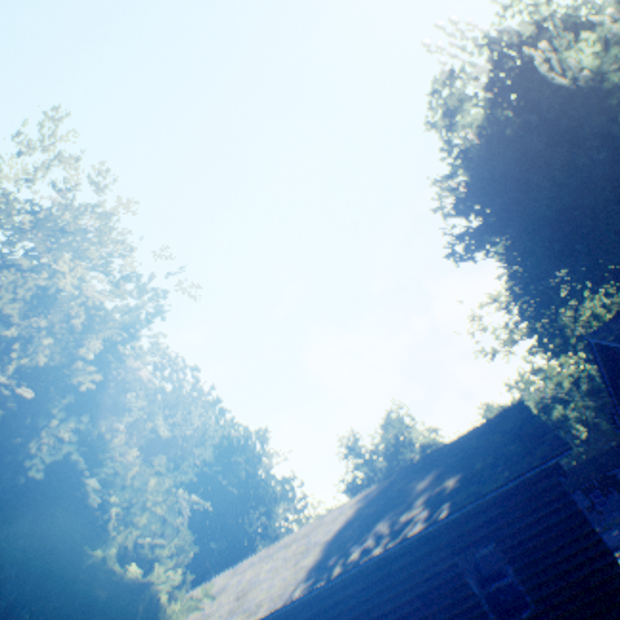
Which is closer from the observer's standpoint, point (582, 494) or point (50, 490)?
point (50, 490)

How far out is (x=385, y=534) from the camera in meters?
16.3

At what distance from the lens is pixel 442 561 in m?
16.1

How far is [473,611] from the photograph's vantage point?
51.3 ft

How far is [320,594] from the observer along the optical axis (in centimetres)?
1681

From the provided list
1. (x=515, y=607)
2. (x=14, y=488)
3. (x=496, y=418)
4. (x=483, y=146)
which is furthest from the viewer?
(x=483, y=146)

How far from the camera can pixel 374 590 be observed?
1644 centimetres

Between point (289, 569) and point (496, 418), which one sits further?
point (496, 418)

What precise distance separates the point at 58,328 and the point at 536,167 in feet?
83.6

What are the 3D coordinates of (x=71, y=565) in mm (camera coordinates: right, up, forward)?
(-7106, -7425, 17748)

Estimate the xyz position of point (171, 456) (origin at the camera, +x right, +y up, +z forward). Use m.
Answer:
(-6.68, -6.72, 28.48)

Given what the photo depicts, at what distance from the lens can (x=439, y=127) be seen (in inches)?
1524

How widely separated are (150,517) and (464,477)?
32.8ft

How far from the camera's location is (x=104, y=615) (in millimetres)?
18174

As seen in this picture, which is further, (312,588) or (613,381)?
(613,381)

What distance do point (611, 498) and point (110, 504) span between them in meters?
63.2

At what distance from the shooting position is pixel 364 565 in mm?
15473

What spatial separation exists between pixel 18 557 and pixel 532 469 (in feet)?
48.1

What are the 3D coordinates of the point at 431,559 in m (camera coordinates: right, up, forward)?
(2.82, -6.09, 16.21)

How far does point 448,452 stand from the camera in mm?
20365

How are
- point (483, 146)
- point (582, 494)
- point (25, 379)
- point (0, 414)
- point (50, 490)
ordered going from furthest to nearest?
point (582, 494), point (483, 146), point (50, 490), point (25, 379), point (0, 414)

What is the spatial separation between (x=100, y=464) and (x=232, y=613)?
600cm

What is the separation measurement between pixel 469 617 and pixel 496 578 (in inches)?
393
